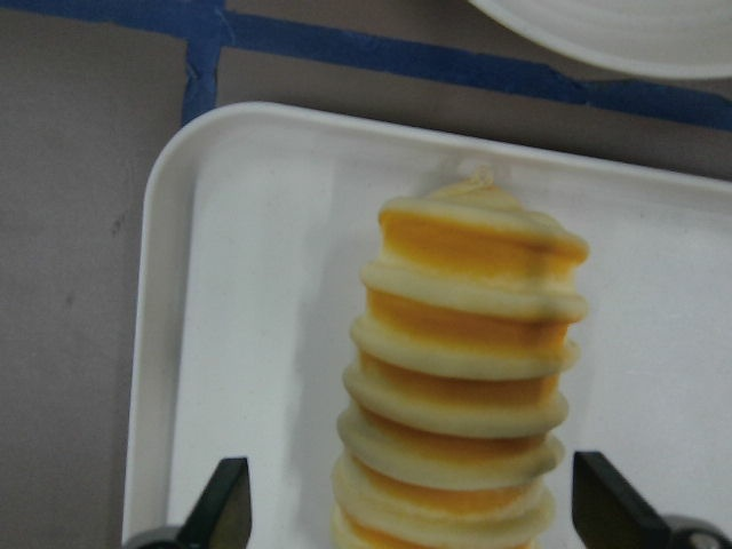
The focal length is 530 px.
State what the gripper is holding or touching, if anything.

The gripper doesn't appear to be holding anything; its fingers are open on either side of the ridged item.

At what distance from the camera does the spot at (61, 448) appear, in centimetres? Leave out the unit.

18.9

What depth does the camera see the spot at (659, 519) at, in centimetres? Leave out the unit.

11.1

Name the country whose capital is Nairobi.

Kenya

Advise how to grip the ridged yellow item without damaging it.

Close the gripper gently across its sides, since it looks soft and could be squashed.

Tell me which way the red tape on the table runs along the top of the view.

The tape is blue, running roughly left to right.

